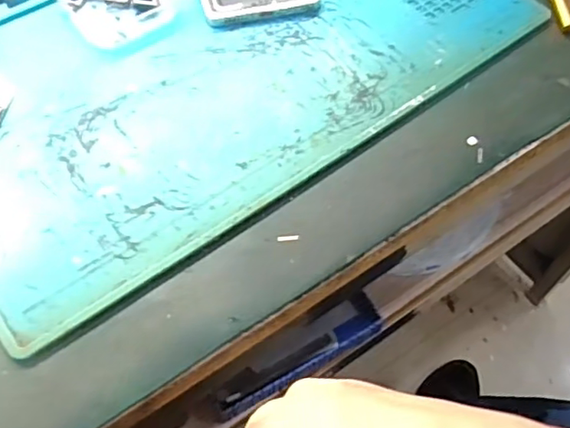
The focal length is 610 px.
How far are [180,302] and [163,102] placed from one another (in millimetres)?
128

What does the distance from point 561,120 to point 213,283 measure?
0.22 m

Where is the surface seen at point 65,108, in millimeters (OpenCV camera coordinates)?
(-125, -60, 354)

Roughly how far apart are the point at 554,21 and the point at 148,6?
0.27 metres

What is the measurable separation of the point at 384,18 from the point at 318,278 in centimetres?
19.6

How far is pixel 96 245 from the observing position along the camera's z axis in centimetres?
30.5

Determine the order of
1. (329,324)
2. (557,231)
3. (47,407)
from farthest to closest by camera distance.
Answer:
(557,231), (329,324), (47,407)

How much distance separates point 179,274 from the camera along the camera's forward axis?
30.0 cm

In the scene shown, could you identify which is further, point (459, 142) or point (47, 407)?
point (459, 142)

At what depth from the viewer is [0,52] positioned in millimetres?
374

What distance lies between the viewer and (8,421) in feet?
0.85

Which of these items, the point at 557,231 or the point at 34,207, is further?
the point at 557,231

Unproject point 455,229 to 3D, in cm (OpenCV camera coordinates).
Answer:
(13.3, 1.2, 47.3)

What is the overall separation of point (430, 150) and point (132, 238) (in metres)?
0.17

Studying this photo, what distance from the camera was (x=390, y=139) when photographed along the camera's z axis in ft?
1.14

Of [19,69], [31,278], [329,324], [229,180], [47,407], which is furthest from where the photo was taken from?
[329,324]

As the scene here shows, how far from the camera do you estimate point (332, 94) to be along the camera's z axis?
1.192 ft

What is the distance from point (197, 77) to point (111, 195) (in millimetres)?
95

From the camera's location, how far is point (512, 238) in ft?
1.69

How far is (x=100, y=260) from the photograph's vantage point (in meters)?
0.30

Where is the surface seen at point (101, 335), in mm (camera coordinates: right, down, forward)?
(-84, 56, 281)

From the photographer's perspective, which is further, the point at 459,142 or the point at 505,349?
the point at 505,349

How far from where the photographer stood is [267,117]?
0.35m
